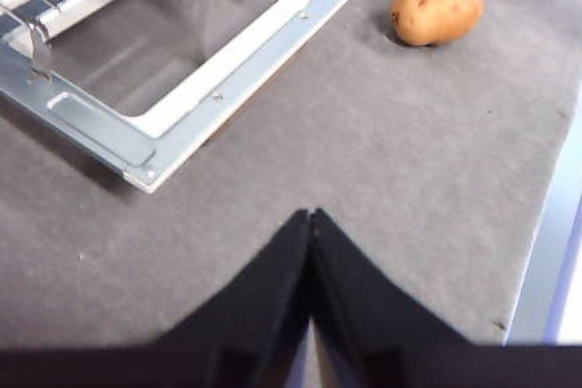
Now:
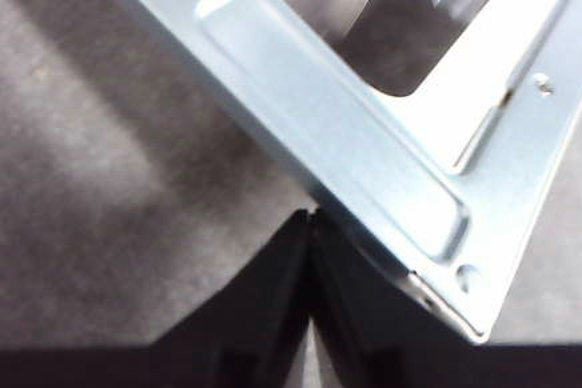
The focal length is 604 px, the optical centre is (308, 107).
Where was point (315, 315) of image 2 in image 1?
on the gripper
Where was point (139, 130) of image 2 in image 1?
[61, 149]
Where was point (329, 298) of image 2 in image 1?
on the gripper
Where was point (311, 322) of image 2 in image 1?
on the gripper
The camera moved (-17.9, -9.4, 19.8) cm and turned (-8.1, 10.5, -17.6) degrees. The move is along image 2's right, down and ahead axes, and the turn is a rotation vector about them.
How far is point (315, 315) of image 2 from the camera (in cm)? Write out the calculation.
In image 1: it moves with the camera, so can't triangulate
Depth by eye ≈ 11.3 cm
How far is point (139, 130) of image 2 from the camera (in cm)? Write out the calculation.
In image 1: (61, 149)
Lens distortion: small
With the camera's turn undone = (61, 149) rotated by (8.1, -10.5, 17.6) degrees = (-70, -39)
Disparity in x = -70 - 139 = -209 px
Pixels from centre = -70 - 308 = -378 px
Depth = (focal length · move right - pixels from centre · move ahead) / disparity = (604 · (-17.9) - (-378) · 19.8) / (-209) = (-10811.6 - (-7484.4)) / (-209) = -3327.2 / (-209) = 15.9 cm
